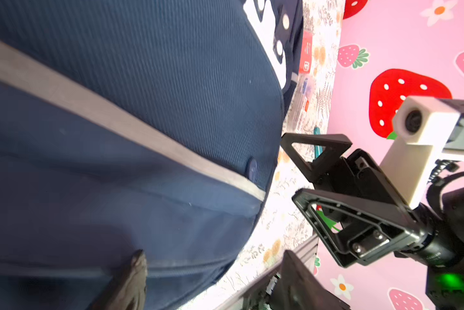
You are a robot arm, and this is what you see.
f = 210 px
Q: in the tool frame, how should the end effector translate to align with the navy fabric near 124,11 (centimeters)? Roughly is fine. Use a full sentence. Before approaching the navy fabric near 124,11, the arm must first move 3 centimeters left and 9 centimeters up.
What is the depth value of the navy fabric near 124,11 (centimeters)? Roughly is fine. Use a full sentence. The range from the camera to the navy fabric near 124,11 is 8 centimeters.
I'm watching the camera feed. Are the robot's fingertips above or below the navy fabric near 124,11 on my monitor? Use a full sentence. The robot's fingertips appear below the navy fabric near 124,11 in the image.
